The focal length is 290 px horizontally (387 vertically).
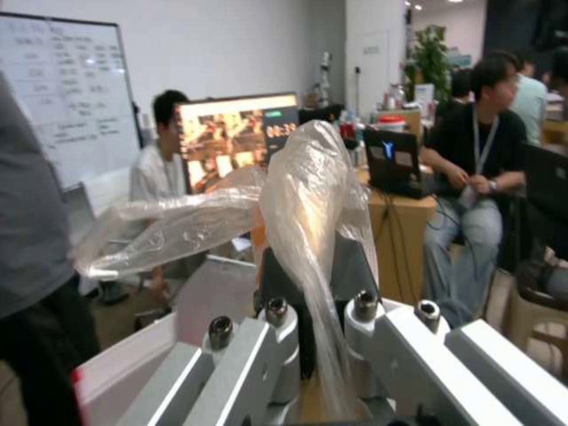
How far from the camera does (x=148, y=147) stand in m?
1.72

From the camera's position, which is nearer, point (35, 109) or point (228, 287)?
point (228, 287)

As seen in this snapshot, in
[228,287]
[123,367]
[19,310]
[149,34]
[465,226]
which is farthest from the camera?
[149,34]

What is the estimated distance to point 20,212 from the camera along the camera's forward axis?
81.6 centimetres

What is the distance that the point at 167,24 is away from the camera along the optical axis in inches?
113.32

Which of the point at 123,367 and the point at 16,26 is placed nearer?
the point at 123,367

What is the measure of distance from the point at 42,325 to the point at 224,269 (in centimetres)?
77.9

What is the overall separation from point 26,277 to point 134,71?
7.278ft

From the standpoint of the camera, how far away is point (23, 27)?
1.90 m

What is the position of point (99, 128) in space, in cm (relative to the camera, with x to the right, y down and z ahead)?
(-149.6, -53.4, 232.8)

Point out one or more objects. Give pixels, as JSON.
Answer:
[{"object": "film", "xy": [307, 196]}]

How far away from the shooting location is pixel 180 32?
9.876ft

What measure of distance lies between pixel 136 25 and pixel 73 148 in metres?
1.06

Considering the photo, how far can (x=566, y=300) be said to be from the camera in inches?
46.52

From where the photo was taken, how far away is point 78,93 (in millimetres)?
2183

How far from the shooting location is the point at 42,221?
870 millimetres

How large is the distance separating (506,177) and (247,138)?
154.2 centimetres

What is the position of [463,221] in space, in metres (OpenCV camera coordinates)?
(1.078, 0.025, 1.708)
